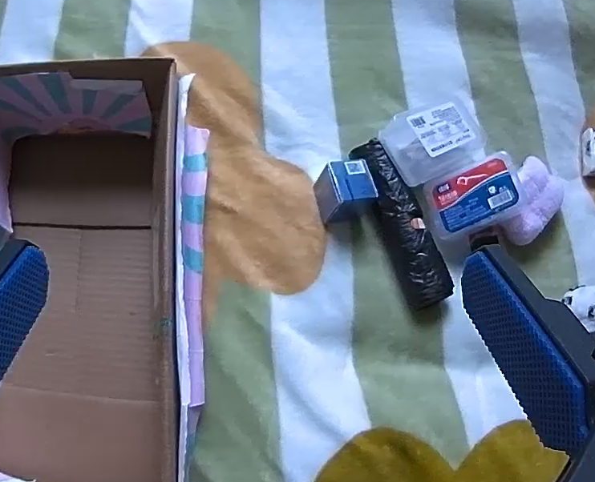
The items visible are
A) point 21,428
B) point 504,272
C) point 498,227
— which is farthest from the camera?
point 498,227

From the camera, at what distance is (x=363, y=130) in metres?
0.433

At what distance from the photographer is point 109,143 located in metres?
0.409

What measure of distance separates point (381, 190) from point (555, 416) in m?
0.326

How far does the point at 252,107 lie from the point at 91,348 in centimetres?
24.9

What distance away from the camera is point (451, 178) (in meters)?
0.396

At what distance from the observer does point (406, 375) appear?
367 mm

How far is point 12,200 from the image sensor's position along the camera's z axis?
38.3 centimetres

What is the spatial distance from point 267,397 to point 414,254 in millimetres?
153

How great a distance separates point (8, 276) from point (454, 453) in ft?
1.103

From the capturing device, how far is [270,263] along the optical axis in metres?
0.391

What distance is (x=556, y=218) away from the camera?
421 millimetres

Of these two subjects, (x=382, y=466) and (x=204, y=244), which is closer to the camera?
(x=382, y=466)

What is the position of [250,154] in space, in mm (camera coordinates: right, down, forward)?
(-40, -73, 418)

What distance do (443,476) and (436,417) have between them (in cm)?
4.8

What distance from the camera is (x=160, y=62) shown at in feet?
1.093

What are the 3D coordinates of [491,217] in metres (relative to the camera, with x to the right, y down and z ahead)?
(0.152, -0.012, 0.373)

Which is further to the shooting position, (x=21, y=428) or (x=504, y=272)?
(x=21, y=428)

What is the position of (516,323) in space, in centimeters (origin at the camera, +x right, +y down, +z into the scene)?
(4.4, 1.9, 9.4)

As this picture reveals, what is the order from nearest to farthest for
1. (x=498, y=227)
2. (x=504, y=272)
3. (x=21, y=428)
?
(x=504, y=272) → (x=21, y=428) → (x=498, y=227)

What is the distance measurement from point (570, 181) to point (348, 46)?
0.849 ft

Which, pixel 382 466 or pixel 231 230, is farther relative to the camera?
pixel 231 230

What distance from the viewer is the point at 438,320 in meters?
0.388
